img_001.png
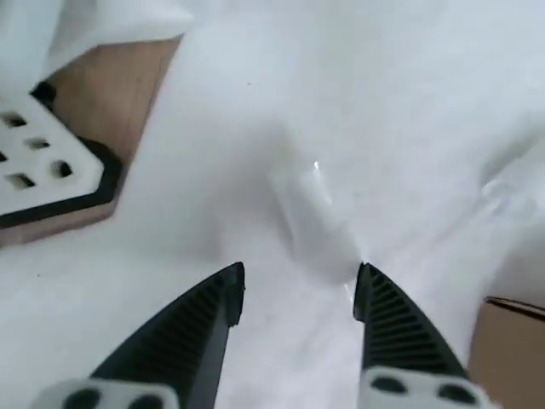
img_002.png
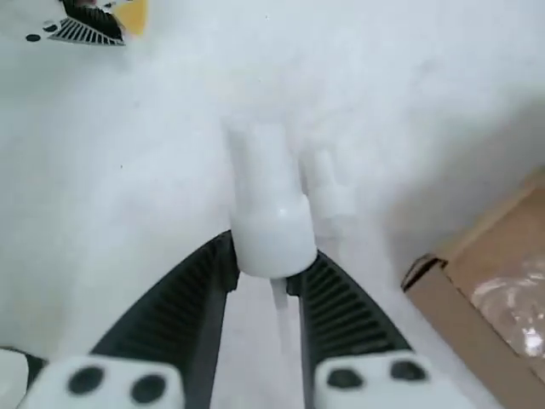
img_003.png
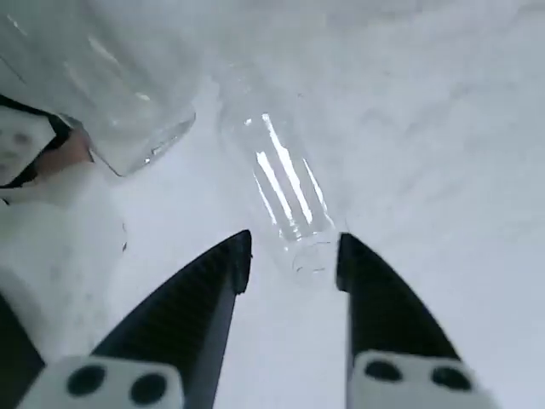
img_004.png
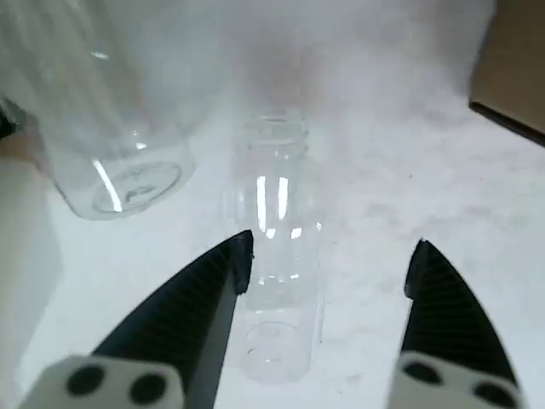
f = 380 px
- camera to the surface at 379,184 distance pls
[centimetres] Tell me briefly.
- Maybe 18.4 cm.
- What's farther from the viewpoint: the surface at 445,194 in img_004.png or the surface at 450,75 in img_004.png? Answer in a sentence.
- I'd go with the surface at 445,194 in img_004.png.
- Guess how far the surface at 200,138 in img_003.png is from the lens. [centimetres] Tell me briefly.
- 19.5 cm or so.
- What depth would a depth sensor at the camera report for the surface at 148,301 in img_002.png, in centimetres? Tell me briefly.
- 9.8 cm or so.
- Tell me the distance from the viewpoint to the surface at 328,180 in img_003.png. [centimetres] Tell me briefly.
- Somewhere near 21.5 cm.
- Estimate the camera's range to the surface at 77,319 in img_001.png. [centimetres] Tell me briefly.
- 14.9 cm.
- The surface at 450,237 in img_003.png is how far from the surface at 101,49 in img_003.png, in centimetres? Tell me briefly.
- Just about 22.1 cm.
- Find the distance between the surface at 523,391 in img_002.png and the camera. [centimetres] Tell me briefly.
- Somewhere near 13.8 cm.
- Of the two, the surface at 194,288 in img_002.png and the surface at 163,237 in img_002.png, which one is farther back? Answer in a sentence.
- The surface at 163,237 in img_002.png, it's more distant.
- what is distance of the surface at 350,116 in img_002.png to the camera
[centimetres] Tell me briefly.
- 22.0 cm from the camera.
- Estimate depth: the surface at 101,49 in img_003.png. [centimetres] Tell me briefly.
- Around 17.5 cm.
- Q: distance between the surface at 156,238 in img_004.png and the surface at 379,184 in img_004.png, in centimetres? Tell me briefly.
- 10.8 cm
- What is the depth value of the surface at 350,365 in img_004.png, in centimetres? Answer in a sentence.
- It's roughly 23.5 cm from the lens.
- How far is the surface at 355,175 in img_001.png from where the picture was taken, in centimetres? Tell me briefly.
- 16.0 cm or so.
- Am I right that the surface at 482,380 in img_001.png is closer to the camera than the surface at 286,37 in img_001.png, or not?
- Nope.
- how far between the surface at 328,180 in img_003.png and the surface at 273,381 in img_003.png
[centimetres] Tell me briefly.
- Around 15.0 cm.
